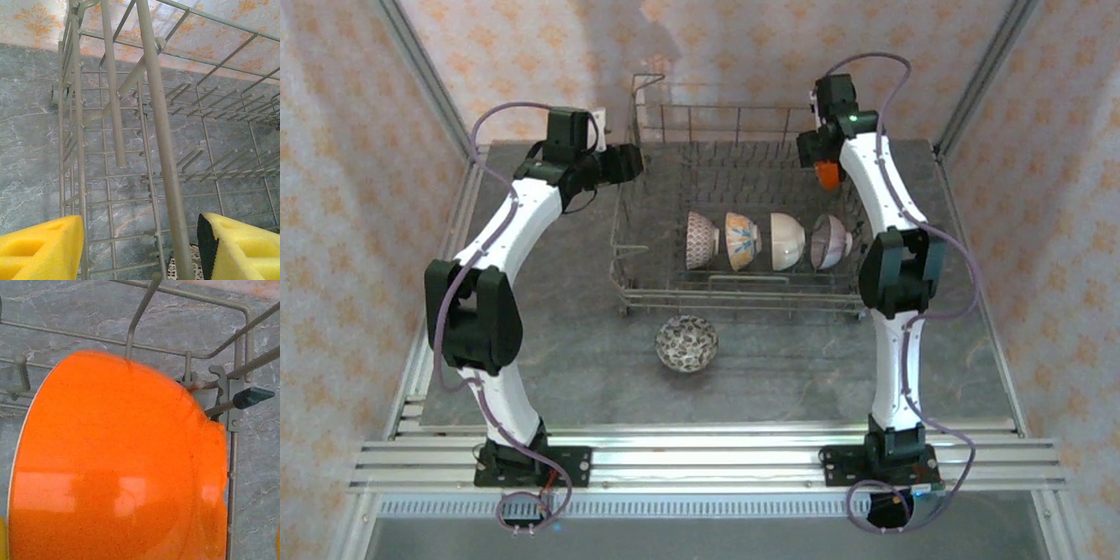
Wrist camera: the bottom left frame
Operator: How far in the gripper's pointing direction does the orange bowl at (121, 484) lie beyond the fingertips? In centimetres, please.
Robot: 1.3 cm
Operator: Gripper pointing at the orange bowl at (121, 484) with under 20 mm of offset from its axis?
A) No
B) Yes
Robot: B
